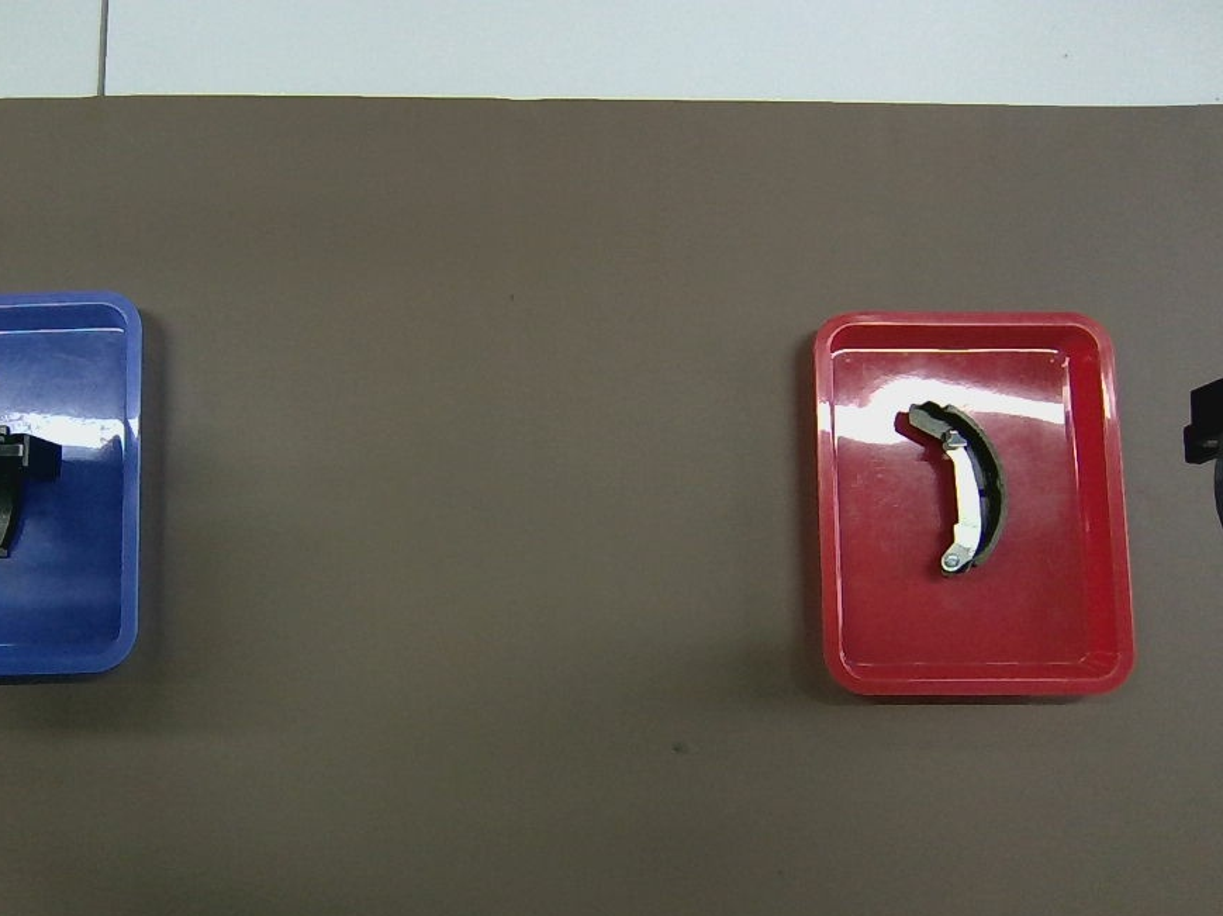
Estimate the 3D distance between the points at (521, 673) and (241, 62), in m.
0.63
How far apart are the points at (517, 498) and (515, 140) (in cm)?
33.5
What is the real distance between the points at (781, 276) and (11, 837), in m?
0.84
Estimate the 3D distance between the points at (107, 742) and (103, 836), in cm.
7.8
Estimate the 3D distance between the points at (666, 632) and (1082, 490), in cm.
38.8
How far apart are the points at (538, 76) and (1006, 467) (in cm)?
55.6
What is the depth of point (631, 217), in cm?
88.8
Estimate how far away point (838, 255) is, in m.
0.89
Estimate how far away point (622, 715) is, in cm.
84.0
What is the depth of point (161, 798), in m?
0.83
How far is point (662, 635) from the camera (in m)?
0.85
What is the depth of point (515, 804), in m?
0.83
